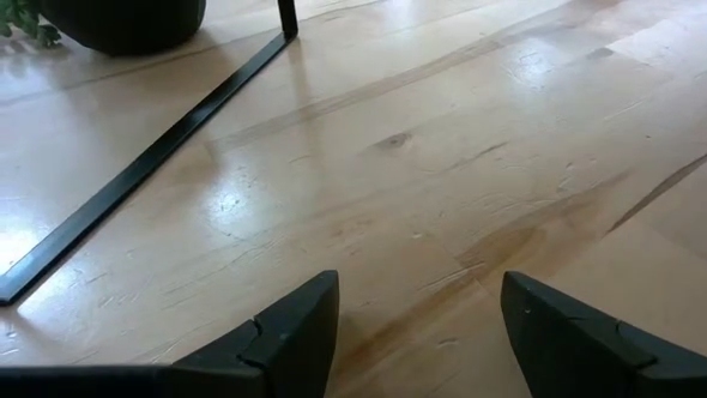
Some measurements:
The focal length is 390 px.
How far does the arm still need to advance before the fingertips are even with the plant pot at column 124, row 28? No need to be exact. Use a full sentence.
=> The fingertips would draw level with the plant pot at column 124, row 28 after a forward move of 13 cm.
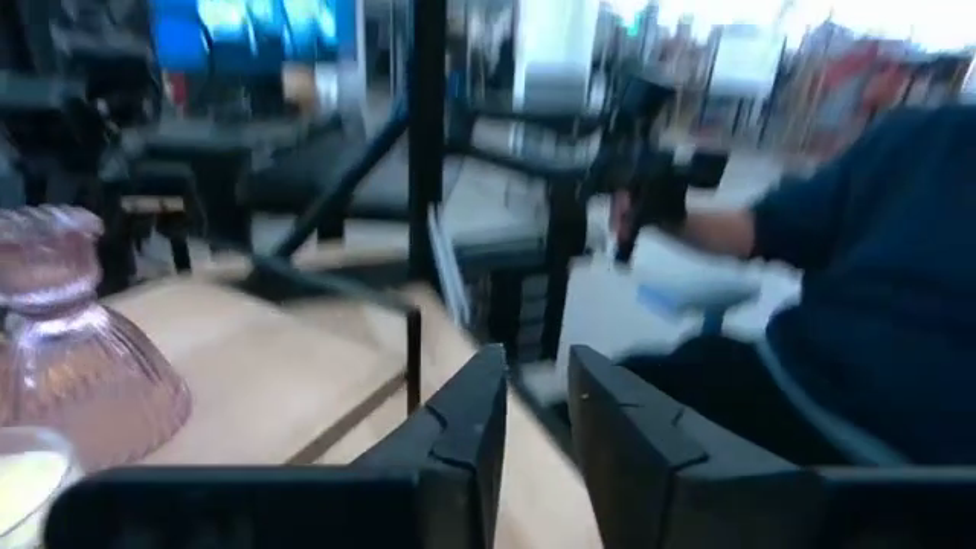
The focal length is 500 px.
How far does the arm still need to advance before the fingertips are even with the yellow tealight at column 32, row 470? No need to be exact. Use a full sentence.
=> The fingertips would draw level with the yellow tealight at column 32, row 470 after a forward move of 2 cm.
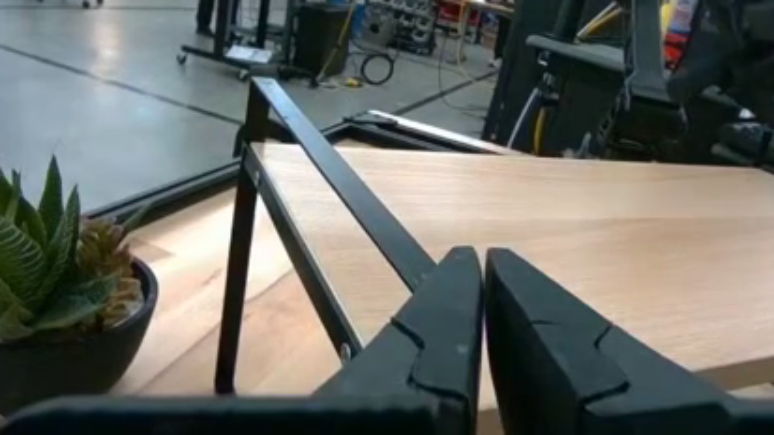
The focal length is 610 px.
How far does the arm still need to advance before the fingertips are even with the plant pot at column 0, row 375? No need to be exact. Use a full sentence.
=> The fingertips would draw level with the plant pot at column 0, row 375 after a forward move of 14 cm.
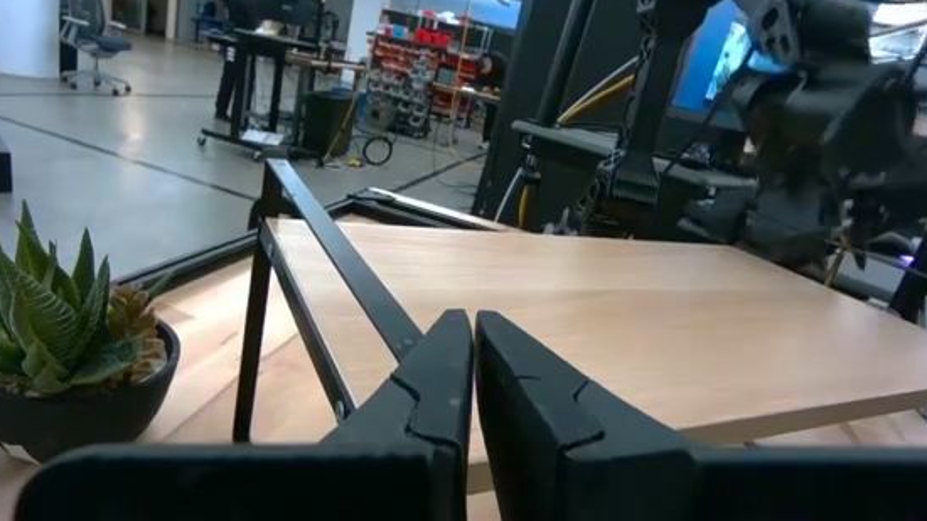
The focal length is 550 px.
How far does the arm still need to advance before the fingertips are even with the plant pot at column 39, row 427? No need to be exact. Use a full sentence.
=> The fingertips would draw level with the plant pot at column 39, row 427 after a forward move of 14 cm.
